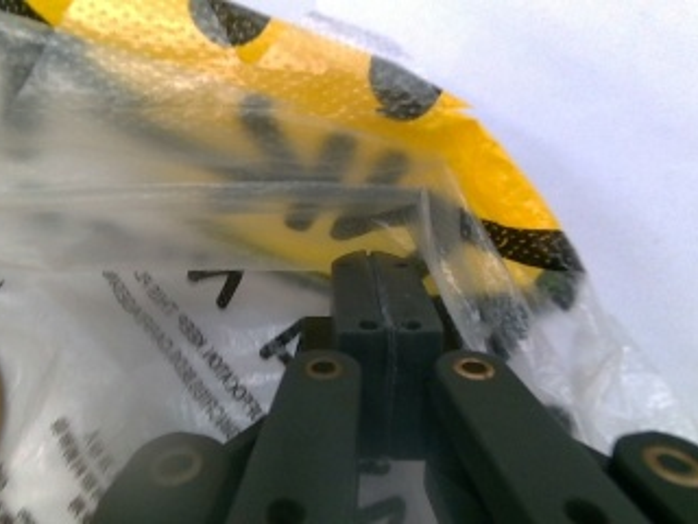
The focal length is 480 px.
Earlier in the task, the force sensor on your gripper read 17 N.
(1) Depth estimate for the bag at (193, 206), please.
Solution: 10.6 cm.
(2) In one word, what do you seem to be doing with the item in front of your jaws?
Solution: Grasping
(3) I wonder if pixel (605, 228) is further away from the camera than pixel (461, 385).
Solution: Yes.
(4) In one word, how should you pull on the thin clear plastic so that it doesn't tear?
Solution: Gently
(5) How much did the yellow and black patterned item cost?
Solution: Can't tell from the photo
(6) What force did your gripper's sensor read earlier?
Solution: 17 N
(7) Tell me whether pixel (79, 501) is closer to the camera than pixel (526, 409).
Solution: No.
